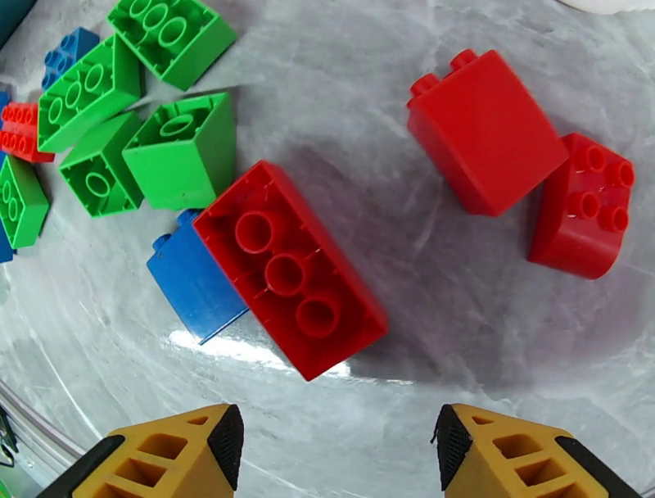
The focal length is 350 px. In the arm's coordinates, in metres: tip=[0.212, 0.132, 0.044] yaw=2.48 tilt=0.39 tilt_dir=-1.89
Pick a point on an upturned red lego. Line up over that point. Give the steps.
Upturned red lego: at (291, 266)
Where the gripper would land: (355, 369)
Error right in the image ≈ -0.018 m
Error up in the image ≈ 0.042 m
Image right, in the arm's axes = (cos(yaw), sin(yaw)) = (cos(2.48), sin(2.48)) = (-0.789, 0.614)
Image up, in the arm's axes = (-sin(yaw), cos(yaw)) = (-0.614, -0.789)
Move = error right × image right + error up × image up = -0.018 × (-0.789, 0.614) + 0.042 × (-0.614, -0.789) = (-0.012, -0.044) m
Goal = tip + move = (0.212, 0.132) + (-0.012, -0.044) = (0.200, 0.088) m
Distance to move = √((-0.012)² + (-0.044)²) = 0.046 m
Lined up before moving (within 0.02 m)? 0.046 ≥ 0.02, so no
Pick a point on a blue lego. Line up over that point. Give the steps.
Blue lego: at (192, 282)
Where the gripper would land: (355, 369)
Error right in the image ≈ -0.055 m
Error up in the image ≈ 0.036 m
Image right, in the arm's axes = (cos(yaw), sin(yaw)) = (cos(2.48), sin(2.48)) = (-0.789, 0.614)
Image up, in the arm's axes = (-sin(yaw), cos(yaw)) = (-0.614, -0.789)
Move = error right × image right + error up × image up = -0.055 × (-0.789, 0.614) + 0.036 × (-0.614, -0.789) = (0.021, -0.062) m
Goal = tip + move = (0.212, 0.132) + (0.021, -0.062) = (0.233, 0.070) m
Distance to move = √(0.021² + (-0.062)²) = 0.065 m
Lined up before moving (within 0.02 m)? 0.065 ≥ 0.02, so no
